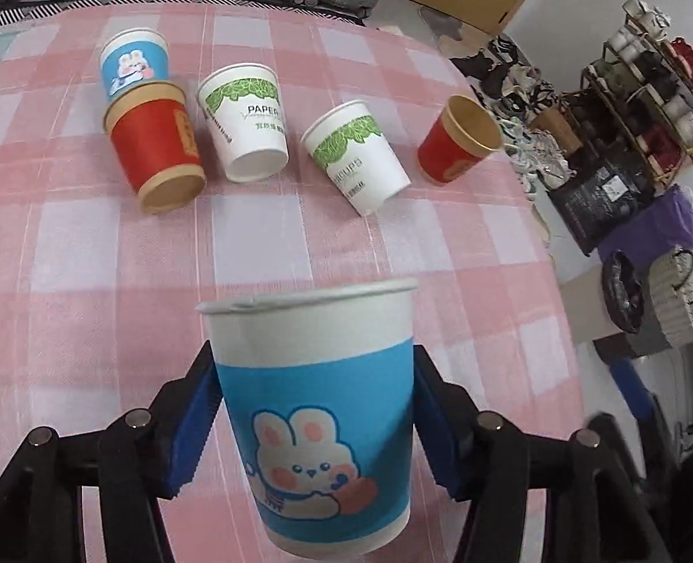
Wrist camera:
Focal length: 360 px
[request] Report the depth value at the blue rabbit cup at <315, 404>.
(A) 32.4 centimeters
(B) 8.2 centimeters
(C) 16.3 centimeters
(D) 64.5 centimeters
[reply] (B) 8.2 centimeters
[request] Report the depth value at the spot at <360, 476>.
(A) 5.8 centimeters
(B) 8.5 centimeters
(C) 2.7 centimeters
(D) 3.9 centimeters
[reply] (B) 8.5 centimeters
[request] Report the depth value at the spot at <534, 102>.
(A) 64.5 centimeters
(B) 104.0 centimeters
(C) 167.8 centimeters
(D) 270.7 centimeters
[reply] (C) 167.8 centimeters
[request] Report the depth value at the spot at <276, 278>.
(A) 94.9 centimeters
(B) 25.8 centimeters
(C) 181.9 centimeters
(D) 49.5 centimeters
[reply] (B) 25.8 centimeters
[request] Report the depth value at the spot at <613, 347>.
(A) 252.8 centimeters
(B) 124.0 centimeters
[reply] (B) 124.0 centimeters
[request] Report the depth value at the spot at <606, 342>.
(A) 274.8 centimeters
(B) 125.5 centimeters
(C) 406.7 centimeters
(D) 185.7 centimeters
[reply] (B) 125.5 centimeters
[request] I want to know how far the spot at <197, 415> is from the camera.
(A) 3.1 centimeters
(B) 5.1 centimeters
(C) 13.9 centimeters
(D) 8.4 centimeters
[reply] (D) 8.4 centimeters
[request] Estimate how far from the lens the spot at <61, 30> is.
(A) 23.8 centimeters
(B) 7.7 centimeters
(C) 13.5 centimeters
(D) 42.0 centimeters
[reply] (A) 23.8 centimeters
